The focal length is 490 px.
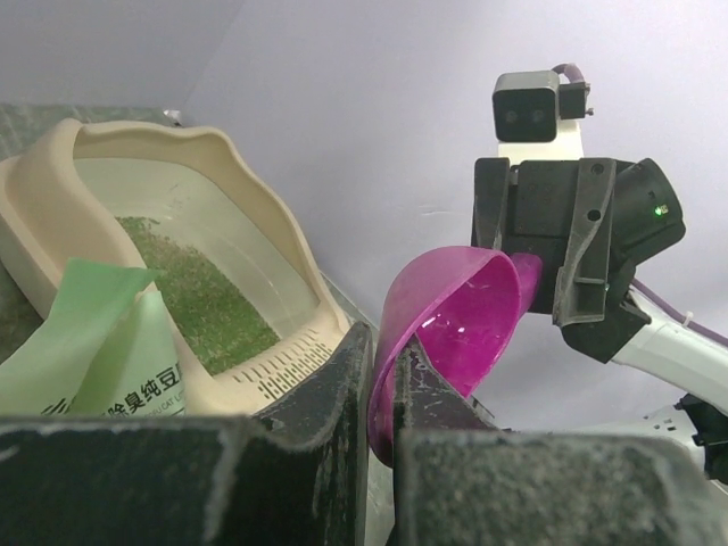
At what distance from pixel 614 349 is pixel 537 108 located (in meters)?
0.23

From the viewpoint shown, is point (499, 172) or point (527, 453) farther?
point (499, 172)

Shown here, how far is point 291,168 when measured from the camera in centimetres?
87.9

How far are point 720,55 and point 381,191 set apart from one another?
511mm

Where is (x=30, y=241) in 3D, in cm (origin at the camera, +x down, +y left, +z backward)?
(-2.6, 27.8, -43.5)

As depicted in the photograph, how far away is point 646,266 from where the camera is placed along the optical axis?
0.70m

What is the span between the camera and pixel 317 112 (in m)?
0.83

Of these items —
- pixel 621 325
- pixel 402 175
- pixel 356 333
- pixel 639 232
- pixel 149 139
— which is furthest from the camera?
pixel 402 175

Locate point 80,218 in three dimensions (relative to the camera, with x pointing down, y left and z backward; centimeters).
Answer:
(-4.4, 23.0, -42.1)

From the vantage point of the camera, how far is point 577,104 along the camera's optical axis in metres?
0.31

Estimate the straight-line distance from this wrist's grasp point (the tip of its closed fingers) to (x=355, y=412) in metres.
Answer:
0.07

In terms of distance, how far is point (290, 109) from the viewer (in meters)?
0.85

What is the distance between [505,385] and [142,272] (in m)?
0.70

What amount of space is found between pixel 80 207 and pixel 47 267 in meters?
0.06

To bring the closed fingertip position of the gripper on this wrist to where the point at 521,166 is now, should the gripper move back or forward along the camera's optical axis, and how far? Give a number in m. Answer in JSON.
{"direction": "forward", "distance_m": 0.164}

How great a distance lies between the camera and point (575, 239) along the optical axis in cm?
27.0

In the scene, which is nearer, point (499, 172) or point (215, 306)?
point (499, 172)

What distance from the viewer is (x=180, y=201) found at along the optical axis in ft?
2.23

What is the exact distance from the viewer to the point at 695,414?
48.6 centimetres

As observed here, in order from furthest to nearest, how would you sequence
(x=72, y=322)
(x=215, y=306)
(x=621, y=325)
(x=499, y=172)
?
(x=215, y=306), (x=621, y=325), (x=499, y=172), (x=72, y=322)

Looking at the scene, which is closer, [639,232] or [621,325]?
[639,232]

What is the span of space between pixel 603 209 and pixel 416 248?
562 millimetres

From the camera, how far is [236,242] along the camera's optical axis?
0.68 metres

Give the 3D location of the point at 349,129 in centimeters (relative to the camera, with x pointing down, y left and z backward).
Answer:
(-23.7, 2.2, -81.6)

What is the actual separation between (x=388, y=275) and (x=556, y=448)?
83.7cm

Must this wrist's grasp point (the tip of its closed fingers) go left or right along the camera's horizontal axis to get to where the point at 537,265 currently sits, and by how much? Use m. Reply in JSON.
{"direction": "right", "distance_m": 0.101}

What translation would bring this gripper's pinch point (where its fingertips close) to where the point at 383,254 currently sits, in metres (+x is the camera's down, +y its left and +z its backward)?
(-0.051, -0.029, -0.710)
